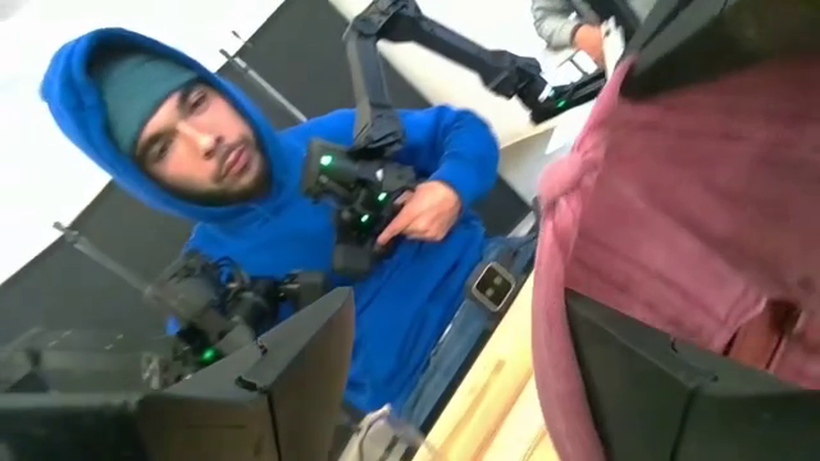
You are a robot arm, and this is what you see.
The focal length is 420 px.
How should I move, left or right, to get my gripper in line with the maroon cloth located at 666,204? right
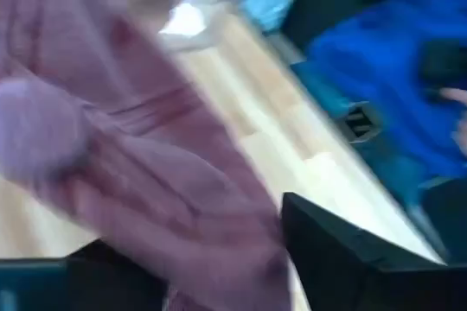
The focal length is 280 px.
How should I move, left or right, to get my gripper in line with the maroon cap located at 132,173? left
